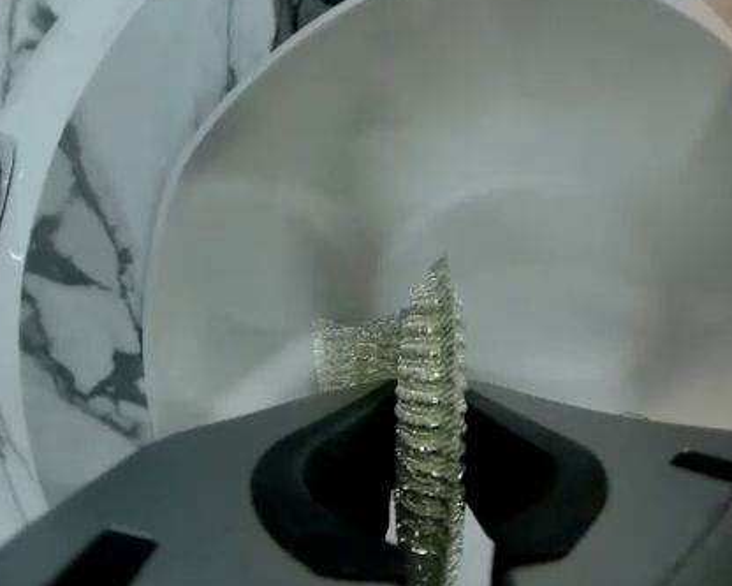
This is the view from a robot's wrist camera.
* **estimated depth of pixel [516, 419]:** 2.7 inches
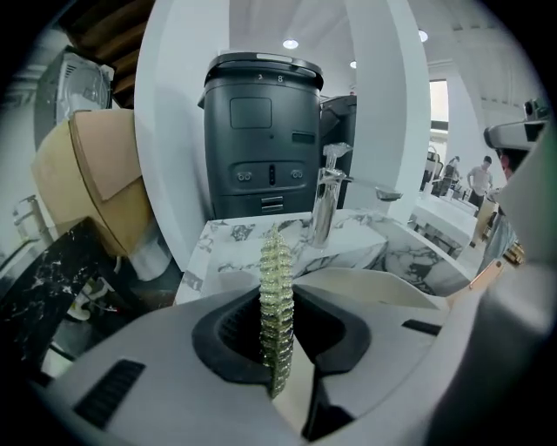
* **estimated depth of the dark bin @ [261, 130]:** 18.0 inches
